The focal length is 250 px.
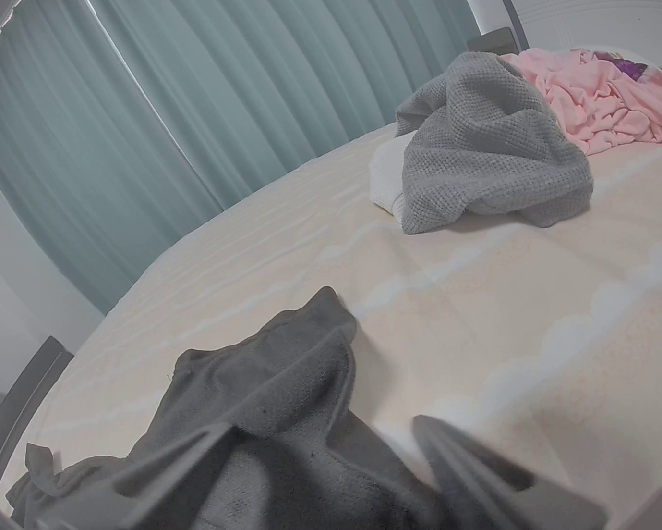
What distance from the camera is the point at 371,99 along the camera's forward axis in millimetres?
1138

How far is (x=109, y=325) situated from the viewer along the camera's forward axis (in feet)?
1.631

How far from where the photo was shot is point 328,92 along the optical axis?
3.635 ft

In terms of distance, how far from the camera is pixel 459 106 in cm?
14.7

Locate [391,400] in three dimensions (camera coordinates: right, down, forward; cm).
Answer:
(2.4, 5.2, 8.7)

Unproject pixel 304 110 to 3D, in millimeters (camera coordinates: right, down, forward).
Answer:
(-123, -767, 1143)

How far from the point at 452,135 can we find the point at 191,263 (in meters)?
0.510

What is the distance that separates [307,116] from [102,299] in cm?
210.9

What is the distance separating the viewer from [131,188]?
122.2 cm

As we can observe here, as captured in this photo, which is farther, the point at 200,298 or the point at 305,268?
the point at 200,298

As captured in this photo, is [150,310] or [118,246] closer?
[150,310]

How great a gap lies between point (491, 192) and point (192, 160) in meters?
1.459

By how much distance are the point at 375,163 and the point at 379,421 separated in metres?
0.227

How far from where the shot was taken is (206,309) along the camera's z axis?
0.241 m

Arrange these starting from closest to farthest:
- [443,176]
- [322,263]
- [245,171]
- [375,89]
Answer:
[443,176], [322,263], [375,89], [245,171]

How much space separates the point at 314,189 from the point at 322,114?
3.037 ft

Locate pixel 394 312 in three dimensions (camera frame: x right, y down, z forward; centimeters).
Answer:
(3.3, 2.4, 12.4)

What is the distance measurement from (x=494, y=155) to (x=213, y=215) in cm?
147.4

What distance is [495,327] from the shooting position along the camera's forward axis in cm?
9.2

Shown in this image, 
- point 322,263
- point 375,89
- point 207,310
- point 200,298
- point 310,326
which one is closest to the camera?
point 310,326

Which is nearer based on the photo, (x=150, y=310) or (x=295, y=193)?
(x=150, y=310)

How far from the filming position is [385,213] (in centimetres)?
22.4

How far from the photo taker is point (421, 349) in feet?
0.327
